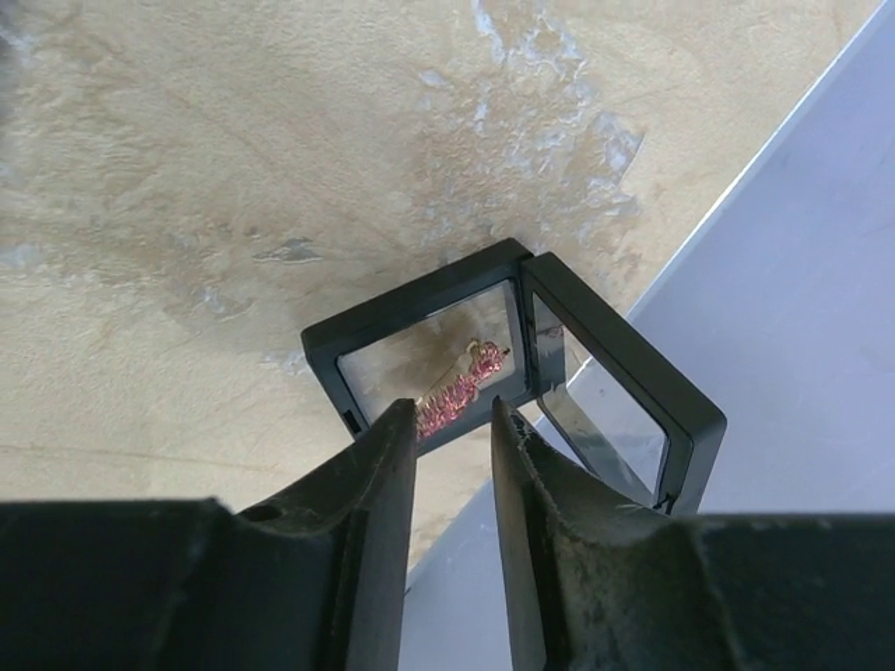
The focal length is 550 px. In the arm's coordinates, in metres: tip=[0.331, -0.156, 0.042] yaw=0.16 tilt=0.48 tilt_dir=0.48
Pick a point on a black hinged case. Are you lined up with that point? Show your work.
Black hinged case: pixel (413, 298)
Going straight down, the gripper lands at: (408, 340)
Error right in the picture ~ 0.000 m
Error up in the picture ~ 0.020 m
Picture right, in the arm's axes = (cos(yaw), sin(yaw)) = (cos(0.16), sin(0.16)) = (0.987, 0.159)
Picture up, in the arm's axes = (-sin(yaw), cos(yaw)) = (-0.159, 0.987)
Move = error right * picture right + error up * picture up = 0.000 * (0.987, 0.159) + 0.020 * (-0.159, 0.987) = (-0.003, 0.020) m
New position = tip + move = (0.331, -0.156) + (-0.003, 0.020) = (0.328, -0.136) m
Length of the move = sqrt((-0.003)**2 + 0.020**2) = 0.02022 m
Lined up (within 0.02 m)? 0.02022 >= 0.02, so no
